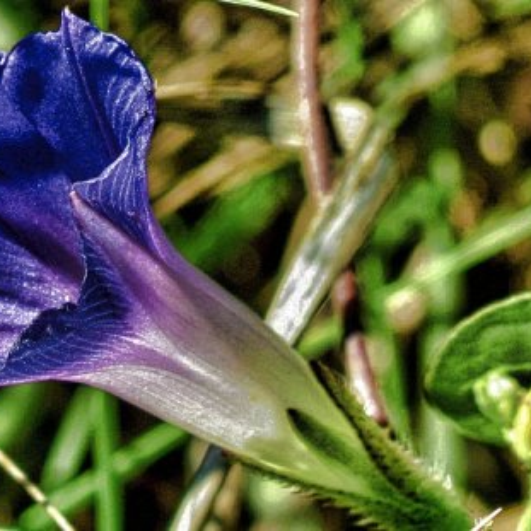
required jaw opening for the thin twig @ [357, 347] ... 0.2 centimeters.
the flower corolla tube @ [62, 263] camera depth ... 17.6 centimeters.
